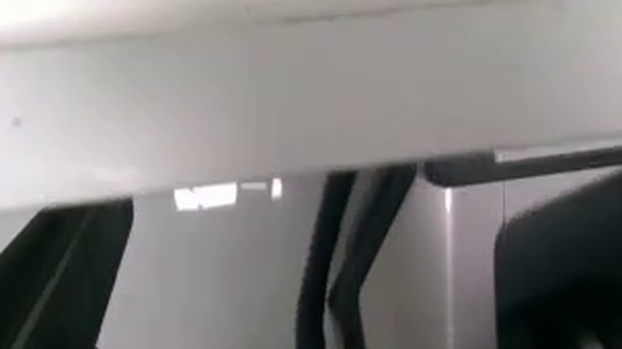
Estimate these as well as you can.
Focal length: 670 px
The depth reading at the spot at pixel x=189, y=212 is 64.6cm.
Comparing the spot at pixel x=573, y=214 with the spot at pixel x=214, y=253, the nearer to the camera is the spot at pixel x=573, y=214.
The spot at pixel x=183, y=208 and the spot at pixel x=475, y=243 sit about 31.3cm from each other.
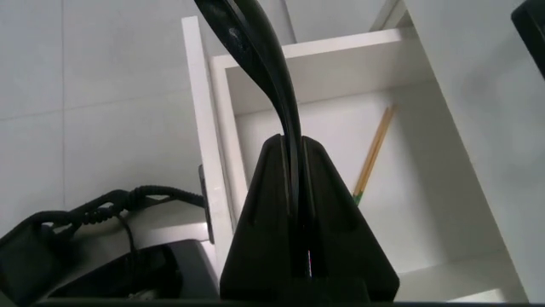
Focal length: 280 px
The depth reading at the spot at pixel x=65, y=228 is 53.8cm.
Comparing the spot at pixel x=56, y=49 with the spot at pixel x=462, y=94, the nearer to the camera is the spot at pixel x=462, y=94.
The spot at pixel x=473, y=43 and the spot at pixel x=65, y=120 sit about 105.6cm from each other.
